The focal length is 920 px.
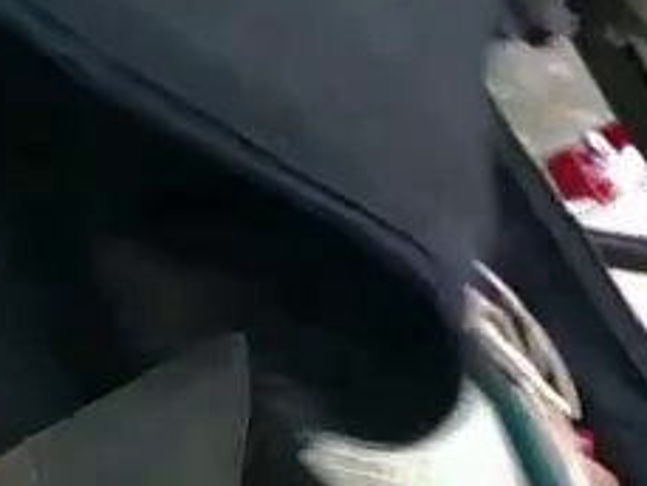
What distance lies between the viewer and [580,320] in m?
0.420

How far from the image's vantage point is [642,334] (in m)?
0.417

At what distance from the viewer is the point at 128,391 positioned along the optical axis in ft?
0.278

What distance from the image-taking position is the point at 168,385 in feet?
0.284

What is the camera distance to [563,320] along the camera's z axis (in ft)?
1.390

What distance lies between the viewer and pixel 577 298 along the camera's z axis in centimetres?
41.6

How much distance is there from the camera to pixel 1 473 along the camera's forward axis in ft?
0.228

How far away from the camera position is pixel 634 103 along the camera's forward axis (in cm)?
83.4
